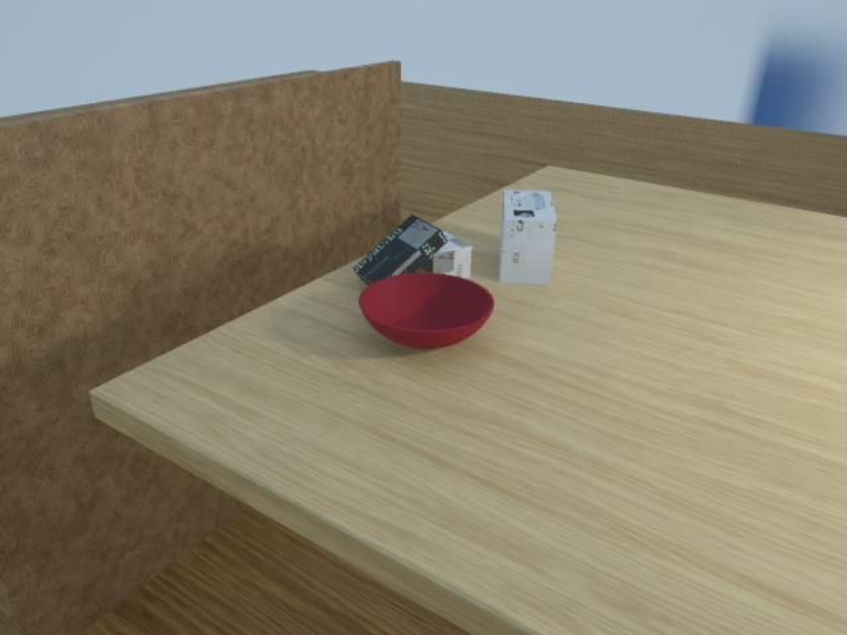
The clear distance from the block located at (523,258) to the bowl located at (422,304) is 8.6 centimetres.
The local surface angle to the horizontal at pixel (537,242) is 90 deg.
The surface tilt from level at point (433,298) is 46 deg.
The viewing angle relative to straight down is 63 deg.
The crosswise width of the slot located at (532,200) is 2.8 centimetres.
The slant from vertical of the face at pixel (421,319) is 88 deg.
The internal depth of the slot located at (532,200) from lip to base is 0.4 centimetres.
